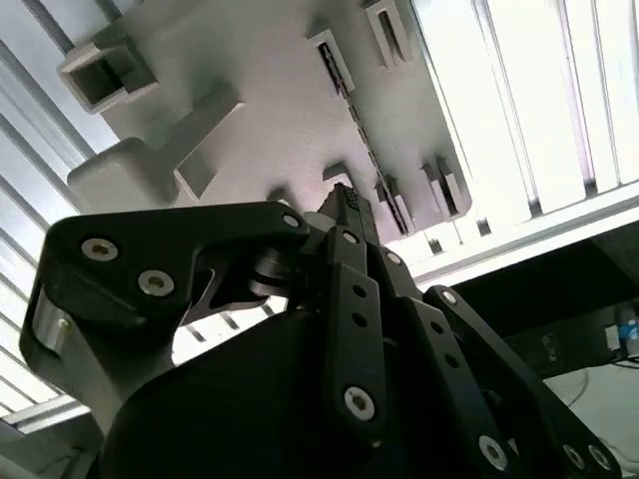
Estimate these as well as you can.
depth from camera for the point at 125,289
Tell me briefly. It's roughly 7.1cm from the lens.
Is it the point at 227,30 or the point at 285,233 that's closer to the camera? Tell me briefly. The point at 285,233, by the look of it.
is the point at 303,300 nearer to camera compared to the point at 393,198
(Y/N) Y
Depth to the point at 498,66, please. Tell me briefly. 24.4cm from the camera.
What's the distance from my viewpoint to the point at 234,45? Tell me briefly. The camera is 23.9cm from the point at 234,45.
